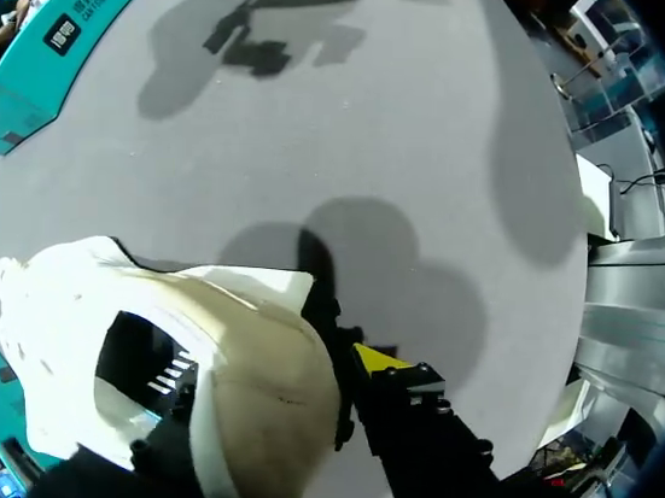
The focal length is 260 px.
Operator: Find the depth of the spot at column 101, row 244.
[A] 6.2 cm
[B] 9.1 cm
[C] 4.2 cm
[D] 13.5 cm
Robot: D
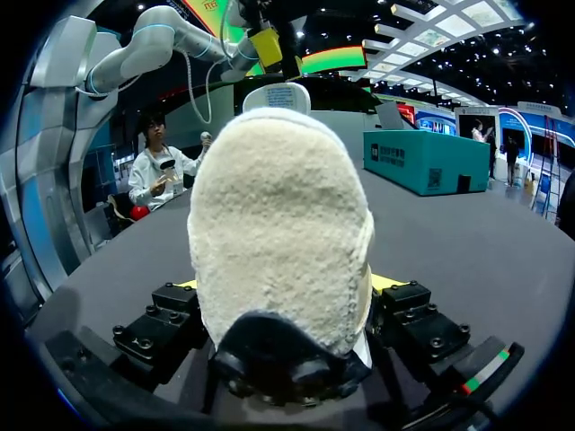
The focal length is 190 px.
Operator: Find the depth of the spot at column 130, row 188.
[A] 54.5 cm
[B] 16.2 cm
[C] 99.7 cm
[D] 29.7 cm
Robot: C
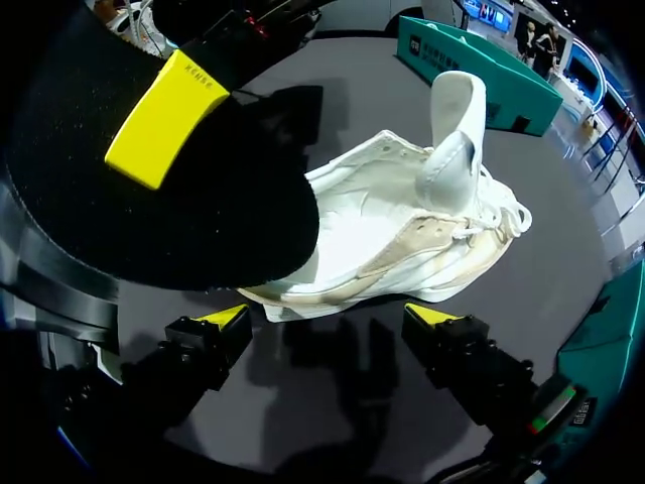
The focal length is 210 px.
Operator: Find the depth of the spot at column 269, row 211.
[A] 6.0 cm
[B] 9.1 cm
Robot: B
